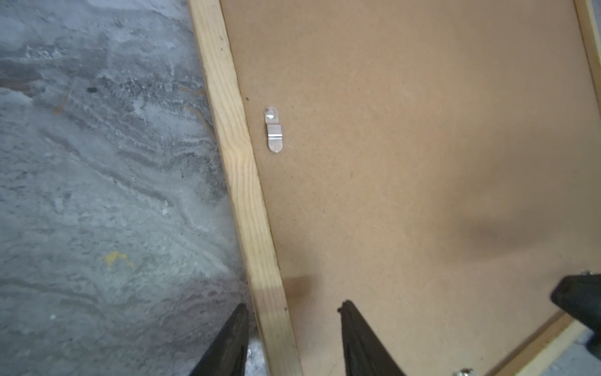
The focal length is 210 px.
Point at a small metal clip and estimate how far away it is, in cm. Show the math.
Pixel: (272, 119)
Edge pixels: (270, 106), (277, 152)
Size in pixels = √((277 − 270)² + (152 − 106)²) = 47 px
Physical size ≈ 2.6 cm
Distance from the camera = focal length × physical size / size in pixels = 210 × 2.6 / 47 = 11.6 cm
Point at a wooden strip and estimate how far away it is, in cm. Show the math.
Pixel: (282, 359)
Edge pixels: (228, 191), (260, 184)
Size in pixels = √((260 − 228)² + (191 − 184)²) = 33 px
Physical size ≈ 1.4 cm
Distance from the camera = focal length × physical size / size in pixels = 210 × 1.4 / 33 = 8.9 cm
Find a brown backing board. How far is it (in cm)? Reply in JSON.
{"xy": [430, 183], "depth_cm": 15.3}
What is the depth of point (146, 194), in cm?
10.3
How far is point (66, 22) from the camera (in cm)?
9.8
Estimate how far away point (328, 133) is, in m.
0.132
